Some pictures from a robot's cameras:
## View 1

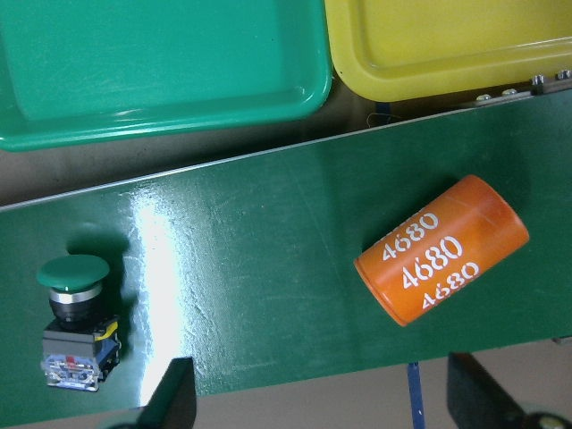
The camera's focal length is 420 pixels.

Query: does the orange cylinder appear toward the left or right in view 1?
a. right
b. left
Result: a
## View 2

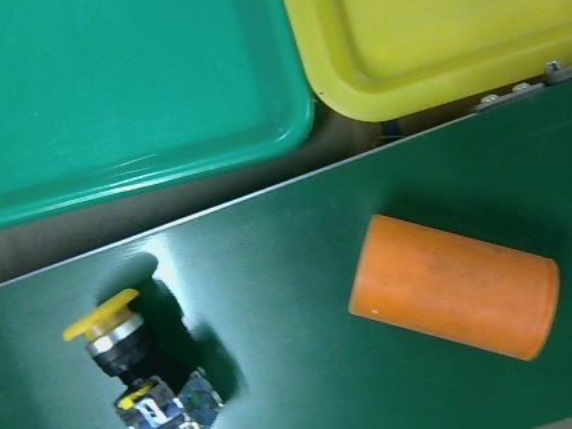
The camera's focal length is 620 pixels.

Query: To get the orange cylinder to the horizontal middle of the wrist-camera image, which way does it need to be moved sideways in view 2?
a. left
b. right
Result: a
